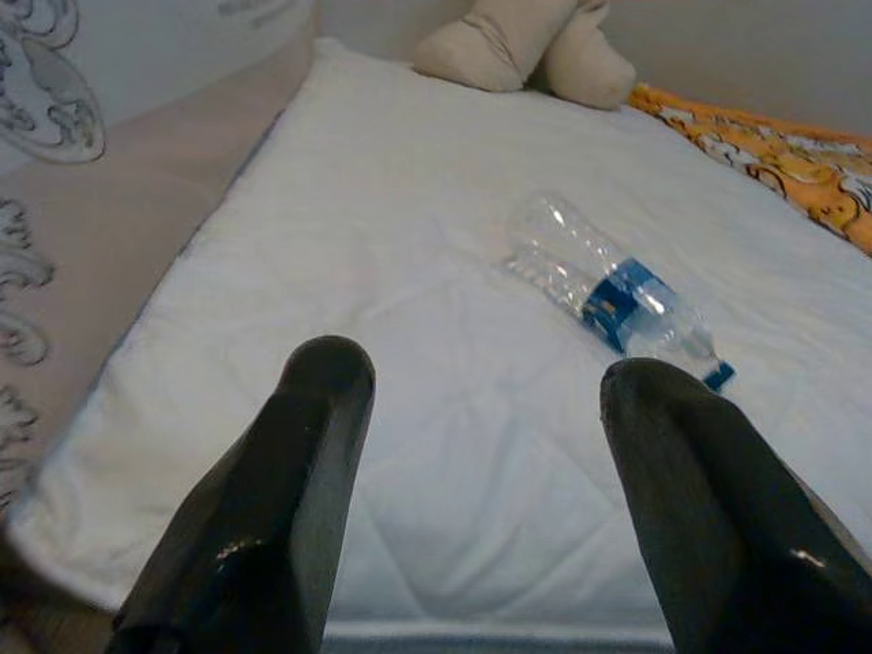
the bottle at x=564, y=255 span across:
6.3 centimeters.
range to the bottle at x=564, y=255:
51.9 centimeters.
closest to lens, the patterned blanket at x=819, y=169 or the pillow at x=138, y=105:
The pillow.
